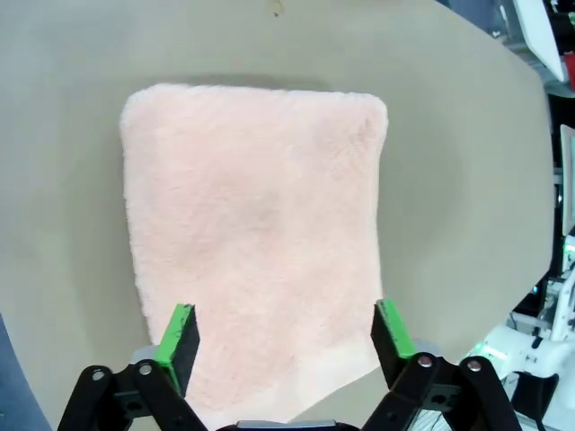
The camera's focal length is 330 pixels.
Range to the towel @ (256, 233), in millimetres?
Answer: 219 millimetres
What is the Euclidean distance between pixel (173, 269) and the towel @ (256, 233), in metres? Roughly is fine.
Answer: 0.06 metres
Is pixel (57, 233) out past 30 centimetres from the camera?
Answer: nope
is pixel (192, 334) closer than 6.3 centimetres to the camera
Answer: nope
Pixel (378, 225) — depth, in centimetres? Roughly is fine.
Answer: 34 centimetres
